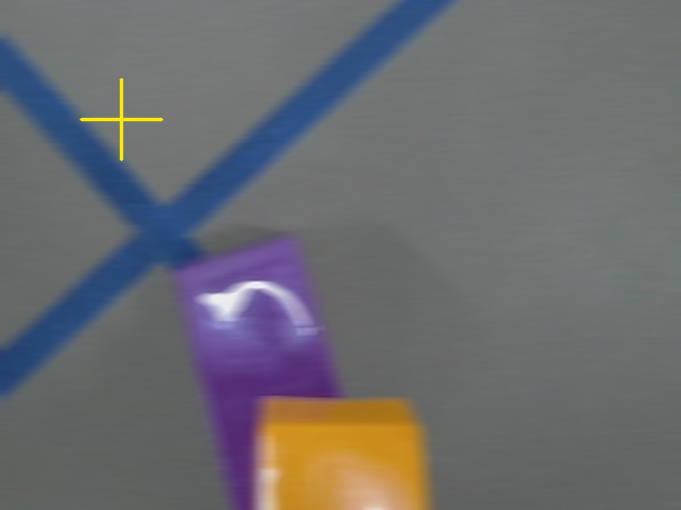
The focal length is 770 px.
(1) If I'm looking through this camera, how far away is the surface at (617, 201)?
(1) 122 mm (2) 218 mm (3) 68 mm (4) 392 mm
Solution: 2
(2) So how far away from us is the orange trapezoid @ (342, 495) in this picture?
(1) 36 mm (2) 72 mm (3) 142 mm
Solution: 3
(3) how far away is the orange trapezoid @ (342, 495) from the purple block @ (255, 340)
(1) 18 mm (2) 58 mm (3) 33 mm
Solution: 2
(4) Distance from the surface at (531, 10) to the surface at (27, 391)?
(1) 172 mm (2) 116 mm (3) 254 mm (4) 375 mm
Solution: 1
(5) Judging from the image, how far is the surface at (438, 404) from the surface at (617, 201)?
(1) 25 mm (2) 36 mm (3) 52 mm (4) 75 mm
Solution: 4
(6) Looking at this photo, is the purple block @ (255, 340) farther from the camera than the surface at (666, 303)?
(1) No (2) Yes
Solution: 1
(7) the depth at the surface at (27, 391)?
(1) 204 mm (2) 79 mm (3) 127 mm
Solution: 1
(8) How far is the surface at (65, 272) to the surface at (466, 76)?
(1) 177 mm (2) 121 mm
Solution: 2
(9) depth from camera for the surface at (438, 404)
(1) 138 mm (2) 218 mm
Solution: 2
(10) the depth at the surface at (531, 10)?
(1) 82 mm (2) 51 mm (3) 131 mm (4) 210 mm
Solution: 4
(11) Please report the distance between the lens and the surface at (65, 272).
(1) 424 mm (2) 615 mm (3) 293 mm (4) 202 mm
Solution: 4
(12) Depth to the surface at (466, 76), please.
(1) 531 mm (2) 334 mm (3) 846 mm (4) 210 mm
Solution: 4
